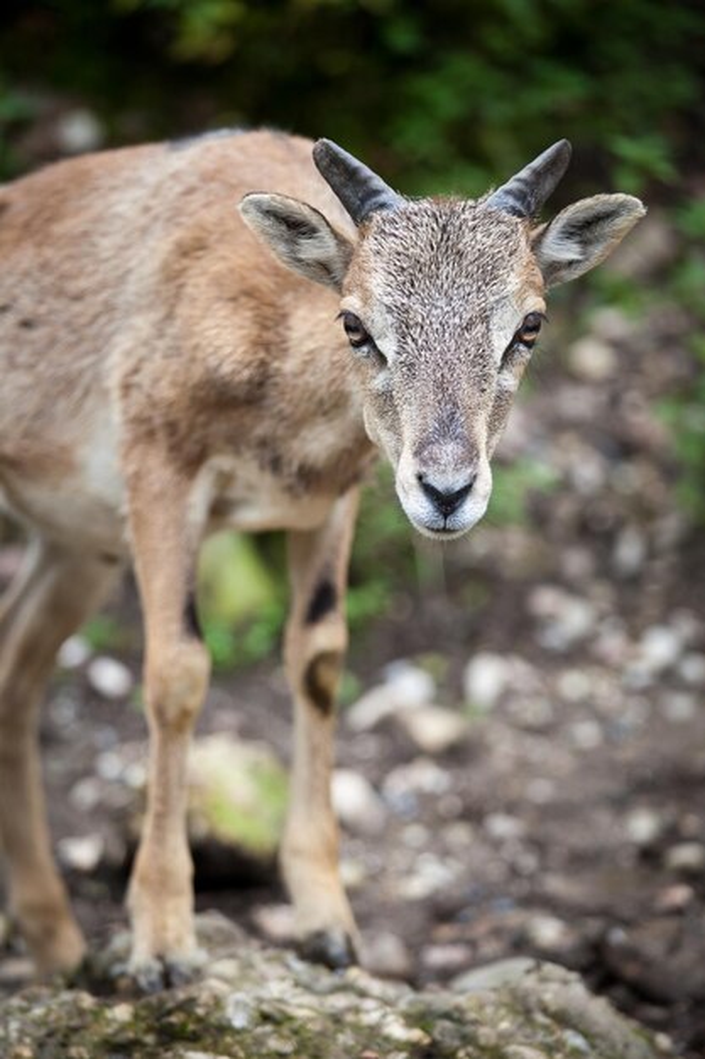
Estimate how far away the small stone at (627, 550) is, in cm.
1289.8
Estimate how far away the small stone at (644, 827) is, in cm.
1029.3
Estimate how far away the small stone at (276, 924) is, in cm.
962.5
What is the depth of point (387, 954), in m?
9.047
